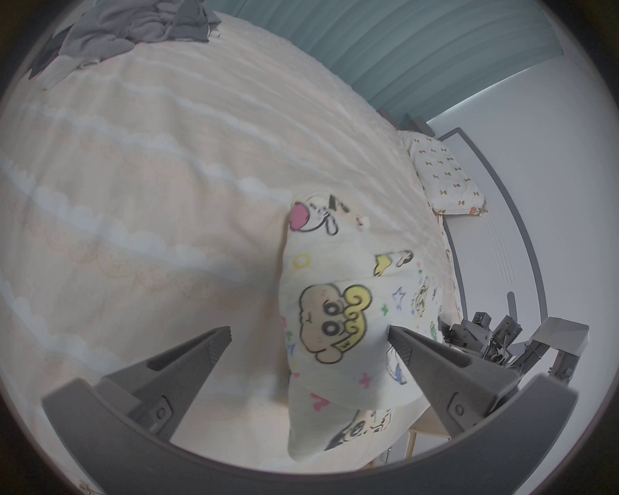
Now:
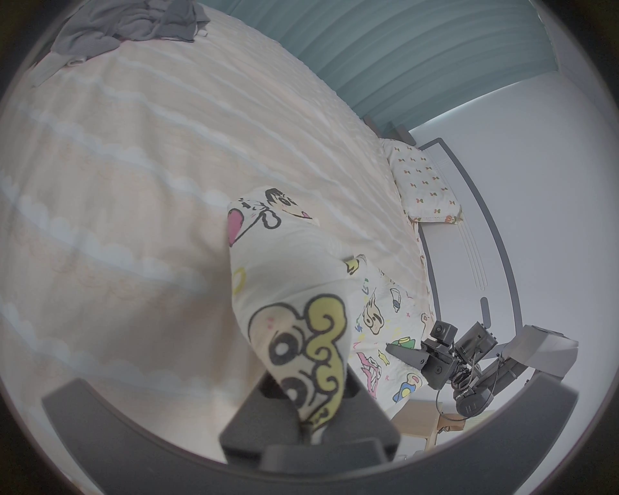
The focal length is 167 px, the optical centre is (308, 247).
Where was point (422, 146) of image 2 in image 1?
[441, 136]
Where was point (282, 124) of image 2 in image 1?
[306, 117]
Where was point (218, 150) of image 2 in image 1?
[248, 139]
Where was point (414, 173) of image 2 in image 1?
[435, 164]
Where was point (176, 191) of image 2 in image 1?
[210, 178]
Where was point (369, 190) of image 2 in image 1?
[394, 182]
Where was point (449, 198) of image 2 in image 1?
[472, 189]
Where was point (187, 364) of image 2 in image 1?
[224, 360]
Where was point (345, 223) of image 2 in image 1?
[376, 213]
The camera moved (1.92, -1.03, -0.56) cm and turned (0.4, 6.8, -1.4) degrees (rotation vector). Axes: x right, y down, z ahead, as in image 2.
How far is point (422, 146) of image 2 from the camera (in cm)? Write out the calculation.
Same point in image 1: (441, 136)
Lens distortion: too large to triangulate
Depth by eye ≈ 104.5 cm
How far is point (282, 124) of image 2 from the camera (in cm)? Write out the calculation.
Same point in image 1: (306, 117)
Lens distortion: too large to triangulate
Depth by eye ≈ 24.7 cm
